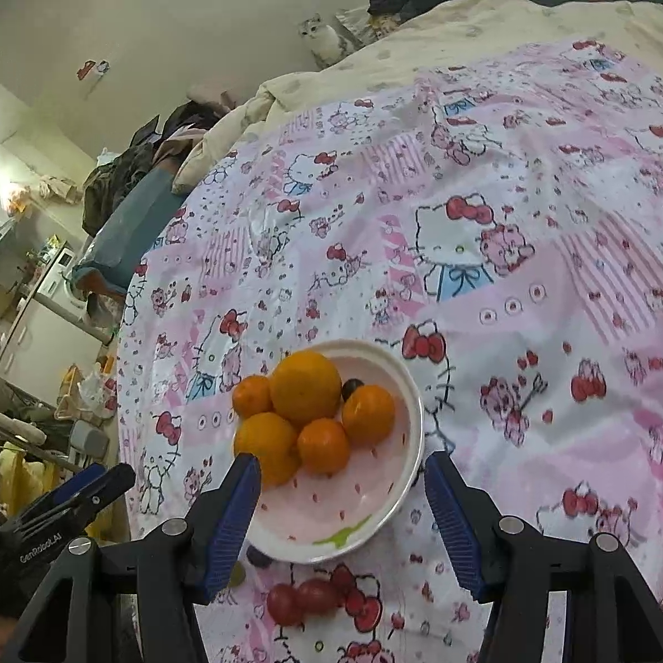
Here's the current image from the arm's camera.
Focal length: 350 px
1. Wider than 20 millimetres? I mean the smaller orange seen at (323, 448). Answer in JSON.
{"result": true}
2. Out of the plate seen at (307, 521) and the smaller red tomato seen at (283, 606), which is closer in? Answer in JSON.
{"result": "smaller red tomato"}
